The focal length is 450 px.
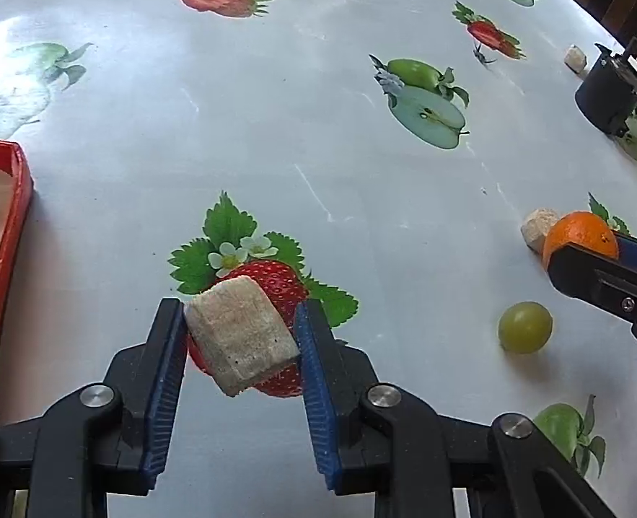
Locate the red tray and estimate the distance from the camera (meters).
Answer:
(2, 287), 0.135 meters

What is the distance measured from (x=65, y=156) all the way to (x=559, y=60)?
48.2 cm

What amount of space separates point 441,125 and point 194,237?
180 mm

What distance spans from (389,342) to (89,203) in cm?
14.9

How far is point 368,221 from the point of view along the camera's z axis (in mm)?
221

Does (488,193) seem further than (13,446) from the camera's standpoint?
Yes

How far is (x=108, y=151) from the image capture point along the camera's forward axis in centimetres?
19.9

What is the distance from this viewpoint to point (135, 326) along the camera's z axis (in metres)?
0.164

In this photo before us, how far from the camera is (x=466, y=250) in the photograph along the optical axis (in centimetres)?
23.0

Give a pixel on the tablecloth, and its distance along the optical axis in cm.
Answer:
(190, 128), 21.9 cm

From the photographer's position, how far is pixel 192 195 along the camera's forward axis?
0.200 m

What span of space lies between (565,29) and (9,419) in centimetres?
62.0

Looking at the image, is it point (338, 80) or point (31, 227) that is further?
point (338, 80)

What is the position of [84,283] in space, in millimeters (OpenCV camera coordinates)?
(-96, 12, 165)

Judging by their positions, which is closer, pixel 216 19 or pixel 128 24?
pixel 128 24

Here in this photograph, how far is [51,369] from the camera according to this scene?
145 mm

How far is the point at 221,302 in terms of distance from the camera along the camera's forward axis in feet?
0.380

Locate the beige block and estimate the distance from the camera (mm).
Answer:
[242,337], 112 mm

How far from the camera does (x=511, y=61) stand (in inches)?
14.25

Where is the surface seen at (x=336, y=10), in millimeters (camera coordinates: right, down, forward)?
(21, -198, 320)
